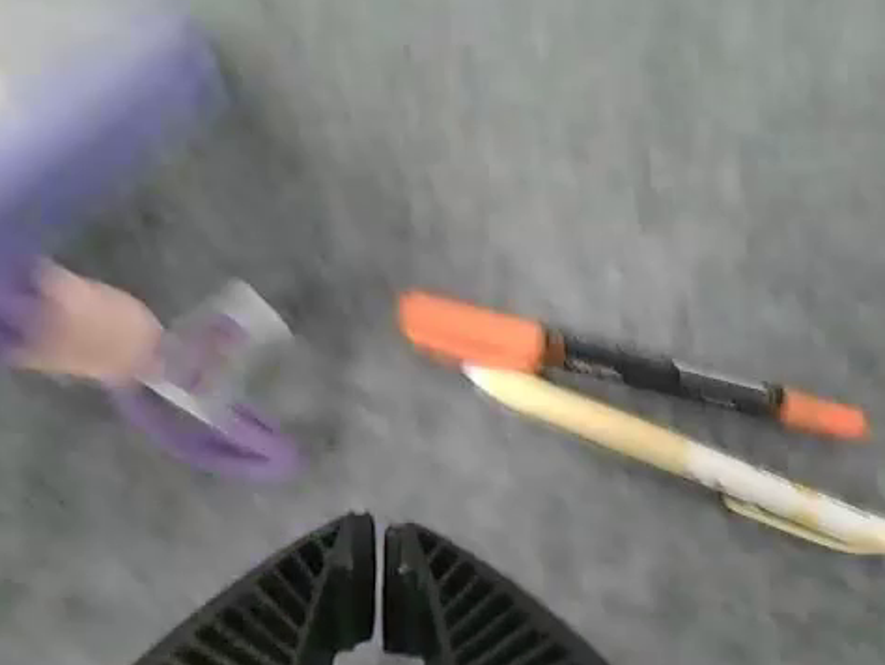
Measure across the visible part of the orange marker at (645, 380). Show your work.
True size ≈ 14.2 cm
Edges: (398, 316), (862, 436)
Apparent size = √((862 − 398)² + (436 − 316)²) = 479 px
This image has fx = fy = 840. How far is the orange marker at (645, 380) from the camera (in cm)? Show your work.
Distance = focal length × true size / apparent size = 840 × 14.2 / 479 = 24.9 cm
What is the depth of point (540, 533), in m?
0.24
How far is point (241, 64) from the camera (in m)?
0.25
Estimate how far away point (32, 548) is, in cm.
22.8
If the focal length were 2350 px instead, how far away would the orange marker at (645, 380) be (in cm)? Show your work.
Distance = focal length × true size / apparent size = 2350 × 14.2 / 479 = 69.7 cm
